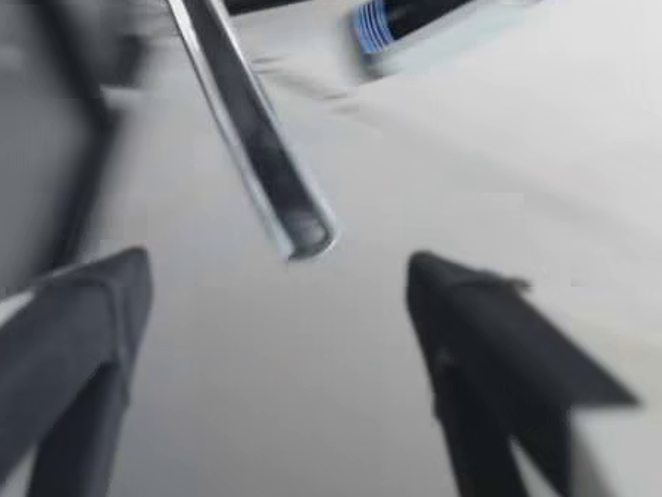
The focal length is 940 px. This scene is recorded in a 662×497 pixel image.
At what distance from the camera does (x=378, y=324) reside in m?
0.743

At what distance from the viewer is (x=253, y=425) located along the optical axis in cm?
70.1

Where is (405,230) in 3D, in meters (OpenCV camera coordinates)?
(0.063, -0.015, 0.798)

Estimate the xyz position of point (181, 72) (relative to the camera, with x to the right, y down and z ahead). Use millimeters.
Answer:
(-160, -189, 1005)

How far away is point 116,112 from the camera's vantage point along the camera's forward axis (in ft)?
3.051

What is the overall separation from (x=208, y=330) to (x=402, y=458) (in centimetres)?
20.1

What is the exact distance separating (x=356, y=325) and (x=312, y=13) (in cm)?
42.0

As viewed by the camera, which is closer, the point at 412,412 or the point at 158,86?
the point at 412,412

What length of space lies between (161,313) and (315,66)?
0.326 meters

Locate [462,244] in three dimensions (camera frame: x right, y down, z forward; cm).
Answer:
(10.7, -0.3, 77.2)

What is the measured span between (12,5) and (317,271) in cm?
32.3

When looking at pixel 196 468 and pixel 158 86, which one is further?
pixel 158 86

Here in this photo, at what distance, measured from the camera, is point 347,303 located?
2.494 feet

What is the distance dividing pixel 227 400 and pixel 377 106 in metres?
0.337

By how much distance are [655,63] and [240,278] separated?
0.404 metres

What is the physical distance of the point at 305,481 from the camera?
665mm

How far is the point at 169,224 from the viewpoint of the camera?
2.811ft

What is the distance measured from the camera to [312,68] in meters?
0.962

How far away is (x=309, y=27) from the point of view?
3.304 ft

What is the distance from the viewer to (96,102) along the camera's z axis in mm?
879
